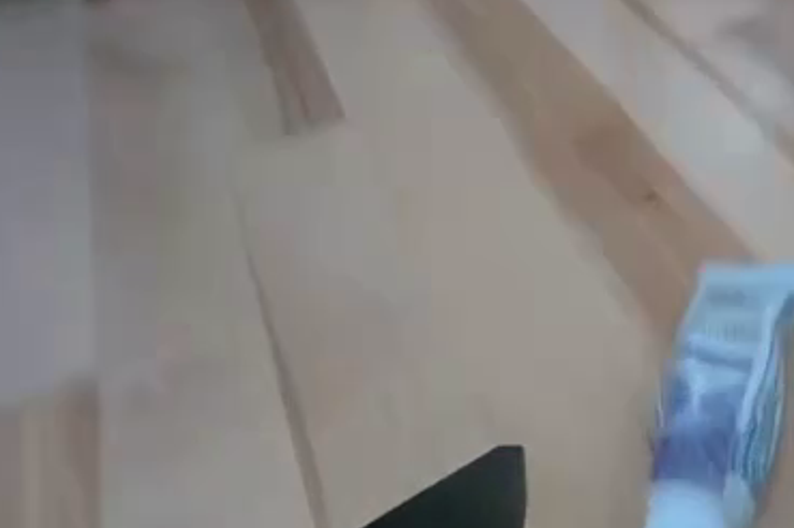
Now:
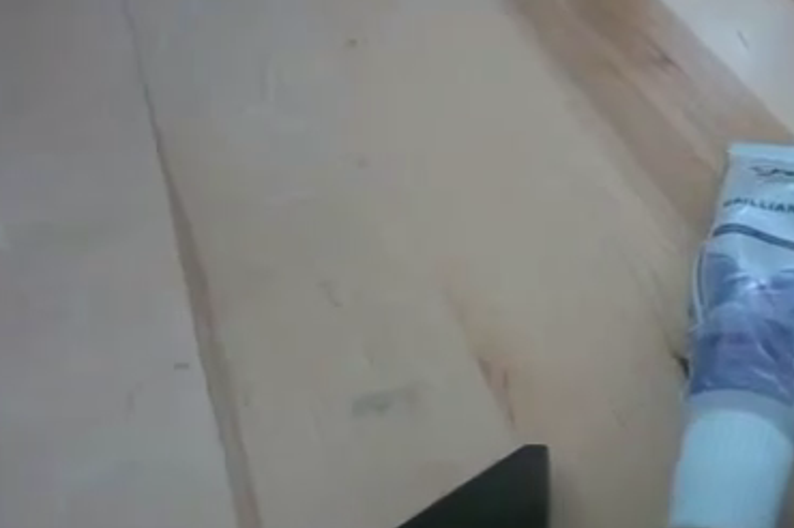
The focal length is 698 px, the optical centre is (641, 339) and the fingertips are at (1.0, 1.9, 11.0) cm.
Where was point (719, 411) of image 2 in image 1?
[670, 496]
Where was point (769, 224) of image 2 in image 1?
[715, 345]
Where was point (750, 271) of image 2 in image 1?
[697, 386]
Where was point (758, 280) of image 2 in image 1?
[703, 393]
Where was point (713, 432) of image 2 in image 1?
[665, 512]
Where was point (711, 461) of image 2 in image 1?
out of view
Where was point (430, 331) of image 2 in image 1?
[465, 437]
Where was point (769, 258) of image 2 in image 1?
[713, 374]
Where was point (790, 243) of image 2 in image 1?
[730, 361]
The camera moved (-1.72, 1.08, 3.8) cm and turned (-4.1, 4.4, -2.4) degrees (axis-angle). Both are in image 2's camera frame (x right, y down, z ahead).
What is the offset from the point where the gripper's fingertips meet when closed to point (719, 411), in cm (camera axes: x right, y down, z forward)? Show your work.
In image 1: (670, 496)
Lens distortion: small
Without the rotation = (670, 496) rotated by (4.1, -4.4, 2.4) degrees = (611, 444)
Shift in x = 611 - 719 = -108 px
Pixels from centre = 611 - 641 = -30 px
Depth = (focal length * move right - pixels from centre * move ahead) / shift = (698 * (-1.72) - (-30) * 3.8) / (-108) = (-1200.56 - (-114)) / (-108) = -1086.56 / (-108) = 10.1 cm
Right of the camera = (x - centre x) * depth / focal length = (719 - 641) * 10.1 / 698 = 1.1 cm
Down from the camera = (y - centre y) * depth / focal length = (411 - 339) * 10.1 / 698 = 1.0 cm
Offset = (right, down, depth) - fingertips = (1.1, 1.0, 10.1) - (1.0, 1.9, 11.0) = (0.1, -0.9, -0.9) cm
Between the fingers? maybe
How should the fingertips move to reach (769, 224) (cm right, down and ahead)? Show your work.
In image 1: (715, 345)
Lens distortion: small
Without the rotation = (715, 345) rotated by (4.1, -4.4, 2.4) degrees = (662, 297)
Shift in x = 662 - 769 = -107 px
Pixels from centre = 662 - 641 = 21 px
Depth = (focal length * move right - pixels from centre * move ahead) / shift = (698 * (-1.72) - 21 * 3.8) / (-107) = (-1200.56 - 79.8) / (-107) = -1280.36 / (-107) = 12.0 cm
Right of the camera = (x - centre x) * depth / focal length = (769 - 641) * 12.0 / 698 = 2.2 cm
Down from the camera = (y - centre y) * depth / focal length = (224 - 339) * 12.0 / 698 = -2.0 cm
Offset = (right, down, depth) - fingertips = (2.2, -2.0, 12.0) - (1.0, 1.9, 11.0) = (1.2, -3.9, 1.0) cm
Between the fingers? no
